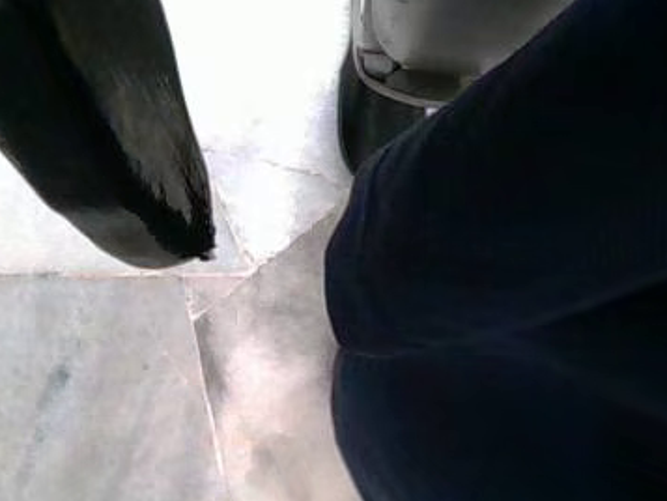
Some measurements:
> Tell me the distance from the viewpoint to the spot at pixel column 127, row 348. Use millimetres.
598 mm
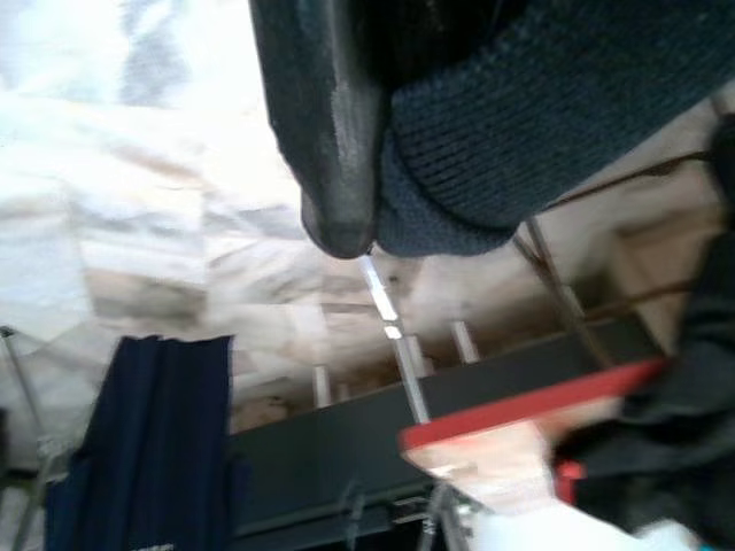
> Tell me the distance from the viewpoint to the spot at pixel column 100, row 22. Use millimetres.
734 mm
